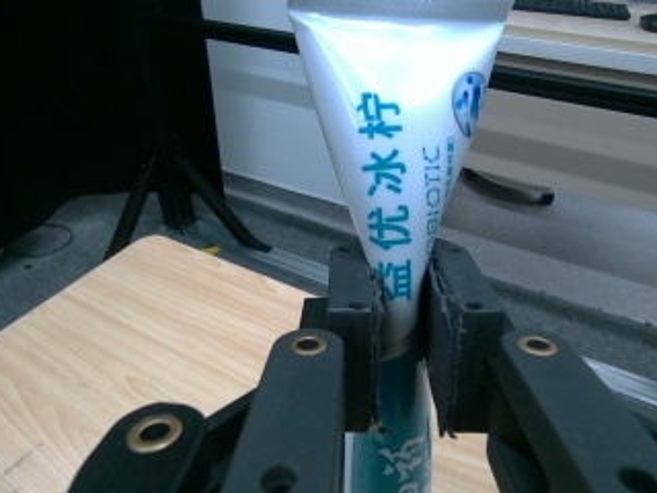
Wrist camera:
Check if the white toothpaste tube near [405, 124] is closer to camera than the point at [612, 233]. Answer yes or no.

Yes

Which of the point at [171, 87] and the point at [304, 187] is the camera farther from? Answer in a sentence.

The point at [304, 187] sits farther back.

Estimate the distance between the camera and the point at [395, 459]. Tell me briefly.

Somewhere near 0.100 meters.

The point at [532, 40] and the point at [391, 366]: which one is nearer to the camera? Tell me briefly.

the point at [391, 366]

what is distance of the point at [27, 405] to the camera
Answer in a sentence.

That's 0.414 meters.

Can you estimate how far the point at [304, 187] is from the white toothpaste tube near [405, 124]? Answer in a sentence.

It's about 1.633 meters.

